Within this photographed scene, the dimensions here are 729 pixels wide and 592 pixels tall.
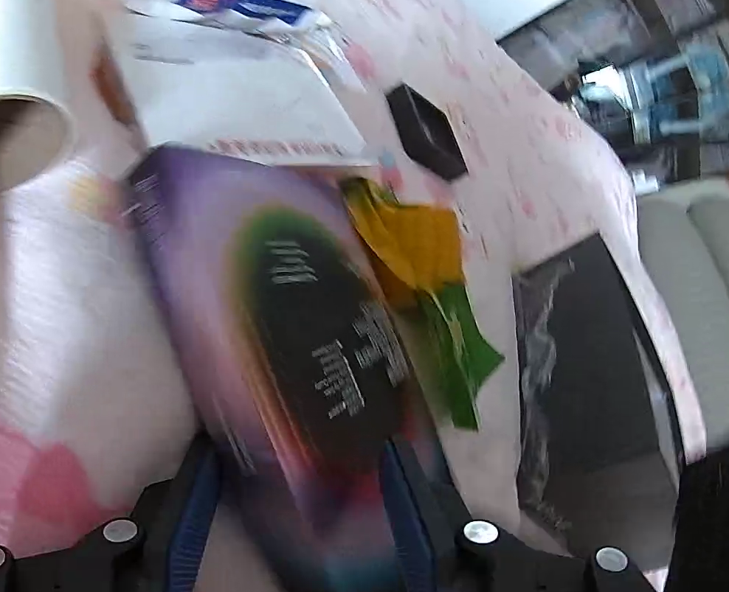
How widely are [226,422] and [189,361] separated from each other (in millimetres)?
19

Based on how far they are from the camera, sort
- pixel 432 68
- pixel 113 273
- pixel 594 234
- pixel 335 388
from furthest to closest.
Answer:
pixel 432 68, pixel 594 234, pixel 335 388, pixel 113 273

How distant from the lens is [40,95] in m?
0.074

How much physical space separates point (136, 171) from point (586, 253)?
387 mm

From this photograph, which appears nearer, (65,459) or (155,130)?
(65,459)

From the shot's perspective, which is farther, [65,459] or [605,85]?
[605,85]

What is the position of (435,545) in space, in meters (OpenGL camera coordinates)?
(0.015, -0.046, -0.075)

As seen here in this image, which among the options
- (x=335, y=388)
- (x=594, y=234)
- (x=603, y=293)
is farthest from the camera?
(x=594, y=234)

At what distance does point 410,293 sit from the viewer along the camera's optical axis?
0.221 metres

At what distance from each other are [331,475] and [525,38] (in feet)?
6.871

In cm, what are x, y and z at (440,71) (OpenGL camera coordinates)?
(9.9, 27.2, -50.1)

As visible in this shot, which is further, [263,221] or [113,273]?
[263,221]

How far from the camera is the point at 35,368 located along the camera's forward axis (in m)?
0.080

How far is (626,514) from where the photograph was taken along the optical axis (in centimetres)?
28.0

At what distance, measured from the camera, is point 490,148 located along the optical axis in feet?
1.767

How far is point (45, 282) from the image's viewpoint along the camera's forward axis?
0.294ft

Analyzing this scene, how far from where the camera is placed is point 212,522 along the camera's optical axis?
0.098 m

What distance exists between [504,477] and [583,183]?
95.1cm

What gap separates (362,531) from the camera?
10.8 cm

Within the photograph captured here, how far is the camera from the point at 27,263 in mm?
87

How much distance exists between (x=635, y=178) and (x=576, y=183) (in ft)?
2.038

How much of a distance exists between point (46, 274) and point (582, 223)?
0.911m

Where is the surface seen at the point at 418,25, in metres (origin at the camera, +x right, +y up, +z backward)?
(0.084, 0.362, -0.529)
